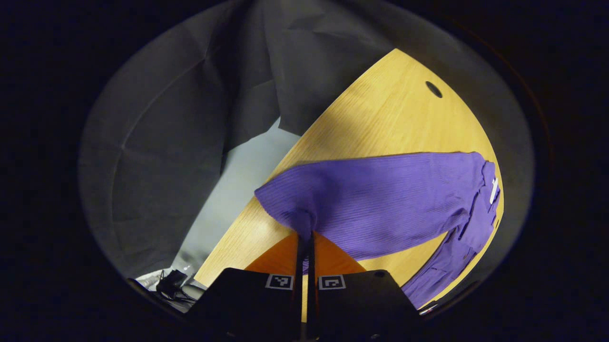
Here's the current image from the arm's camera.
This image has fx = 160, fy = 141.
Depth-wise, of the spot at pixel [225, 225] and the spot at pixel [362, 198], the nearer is the spot at pixel [362, 198].
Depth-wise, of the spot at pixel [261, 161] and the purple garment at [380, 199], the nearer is the purple garment at [380, 199].
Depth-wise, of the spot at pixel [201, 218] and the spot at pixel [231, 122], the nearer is the spot at pixel [231, 122].
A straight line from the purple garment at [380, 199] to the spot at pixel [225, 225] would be 45.7 inches long.
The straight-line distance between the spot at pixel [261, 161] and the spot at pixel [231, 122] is 15.9 inches.
